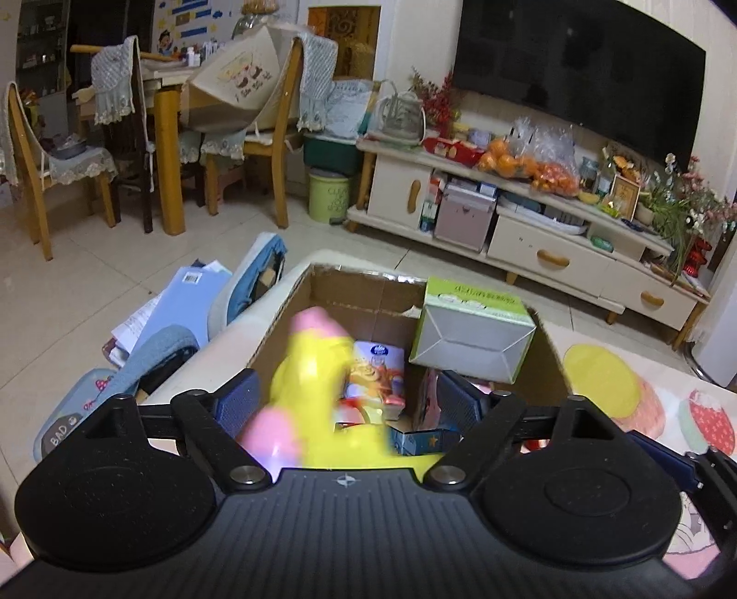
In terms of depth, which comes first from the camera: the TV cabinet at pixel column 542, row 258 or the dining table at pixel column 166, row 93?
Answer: dining table
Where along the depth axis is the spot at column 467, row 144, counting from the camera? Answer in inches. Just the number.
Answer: 47.3
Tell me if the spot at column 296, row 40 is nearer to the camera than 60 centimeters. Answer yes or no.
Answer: No
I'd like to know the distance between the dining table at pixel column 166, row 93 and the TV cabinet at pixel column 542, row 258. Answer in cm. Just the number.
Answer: 152.4
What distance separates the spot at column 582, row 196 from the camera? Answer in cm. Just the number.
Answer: 111.5
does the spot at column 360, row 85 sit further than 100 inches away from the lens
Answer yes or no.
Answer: No
